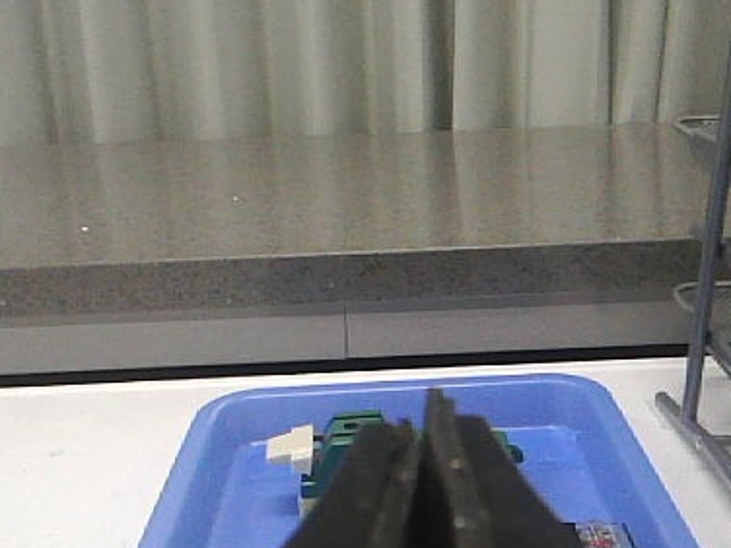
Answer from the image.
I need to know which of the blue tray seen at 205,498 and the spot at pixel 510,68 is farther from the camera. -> The spot at pixel 510,68
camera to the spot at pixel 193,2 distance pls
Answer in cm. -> About 119.9 centimeters
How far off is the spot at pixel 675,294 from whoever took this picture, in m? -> About 0.647 meters
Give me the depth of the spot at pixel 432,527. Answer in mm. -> About 106 millimeters
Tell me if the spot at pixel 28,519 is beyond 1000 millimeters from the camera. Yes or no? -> No
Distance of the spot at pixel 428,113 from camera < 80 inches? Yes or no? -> Yes
